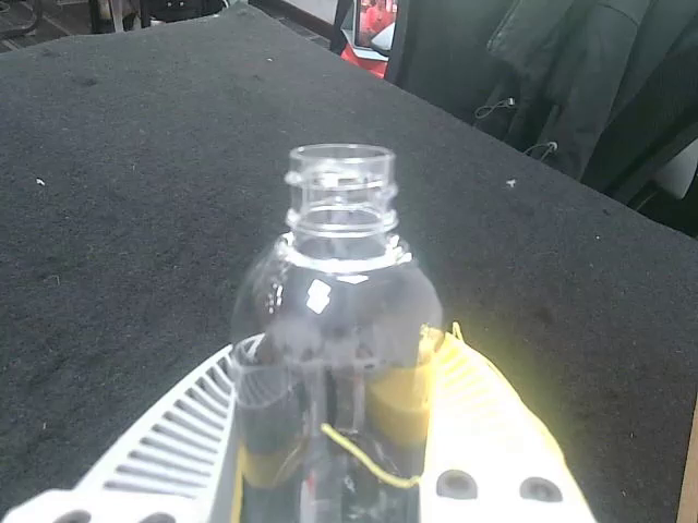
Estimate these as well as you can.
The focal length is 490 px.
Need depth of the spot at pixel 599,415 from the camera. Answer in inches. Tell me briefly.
Somewhere near 10.1 inches.
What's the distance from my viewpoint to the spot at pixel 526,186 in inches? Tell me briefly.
It's roughly 15.8 inches from the lens.
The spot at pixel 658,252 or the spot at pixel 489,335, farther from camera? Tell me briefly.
It's the spot at pixel 658,252.
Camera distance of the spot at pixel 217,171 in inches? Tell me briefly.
Its depth is about 13.0 inches.
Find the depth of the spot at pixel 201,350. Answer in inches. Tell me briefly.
The spot at pixel 201,350 sits about 9.1 inches away.
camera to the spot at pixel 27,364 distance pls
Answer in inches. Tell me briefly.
Its depth is about 8.2 inches.
